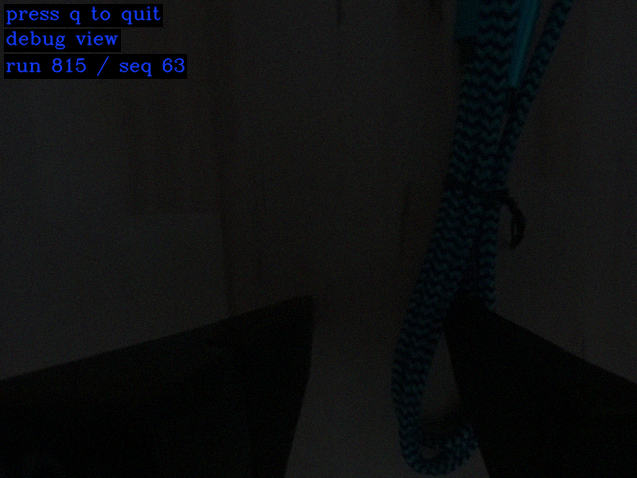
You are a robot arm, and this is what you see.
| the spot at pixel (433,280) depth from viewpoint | 9.7 cm |
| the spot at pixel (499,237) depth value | 10.2 cm |
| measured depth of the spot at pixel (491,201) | 9.2 cm |
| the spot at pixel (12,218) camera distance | 10.6 cm |
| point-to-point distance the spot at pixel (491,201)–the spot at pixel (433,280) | 2.2 cm |
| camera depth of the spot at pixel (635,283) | 10.3 cm |
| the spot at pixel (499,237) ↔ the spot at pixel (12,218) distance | 11.8 cm |
